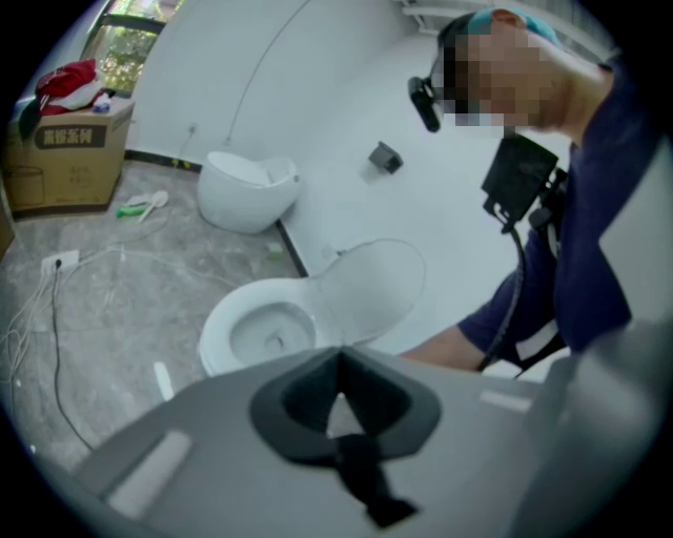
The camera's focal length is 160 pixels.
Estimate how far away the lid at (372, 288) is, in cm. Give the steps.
Physical span ≈ 42.7 cm
Edge pixels: (329, 310), (424, 262)
Span in the image = √((424 − 329)² + (310 − 262)²) = 106 px
Depth = focal length × physical span / span in the image = 160 × 42.7 / 106 = 64.5 cm
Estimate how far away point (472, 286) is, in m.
0.64
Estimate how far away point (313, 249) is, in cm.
122.2
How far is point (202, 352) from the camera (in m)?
0.28
